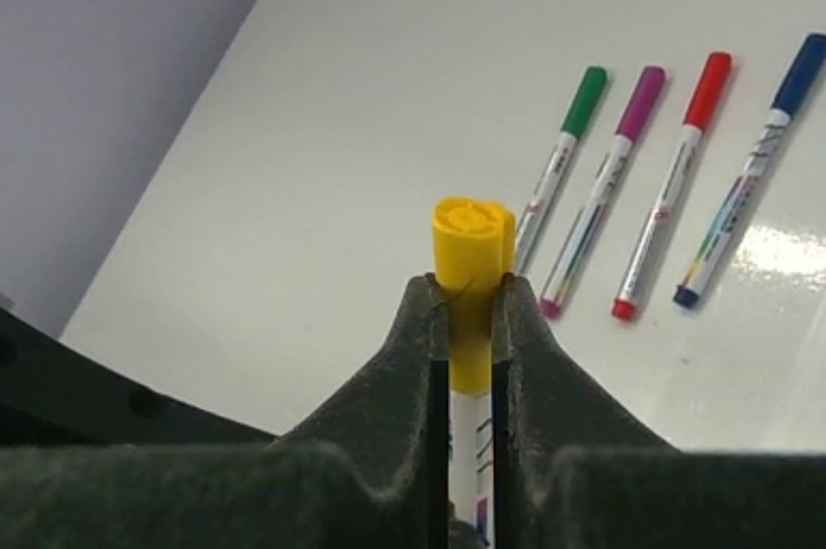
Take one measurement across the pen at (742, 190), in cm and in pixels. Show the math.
True span ≈ 13.9 cm
Edges: (685, 305), (822, 35)
Span in the image = √((822 − 685)² + (305 − 35)²) = 303 px
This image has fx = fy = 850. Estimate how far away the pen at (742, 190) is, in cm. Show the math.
Distance = focal length × true span ÷ span in the image = 850 × 13.9 ÷ 303 = 39.0 cm
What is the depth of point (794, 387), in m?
0.333
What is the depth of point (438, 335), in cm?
11.3
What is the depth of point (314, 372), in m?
0.504
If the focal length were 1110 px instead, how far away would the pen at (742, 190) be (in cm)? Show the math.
Distance = focal length × true span ÷ span in the image = 1110 × 13.9 ÷ 303 = 50.9 cm
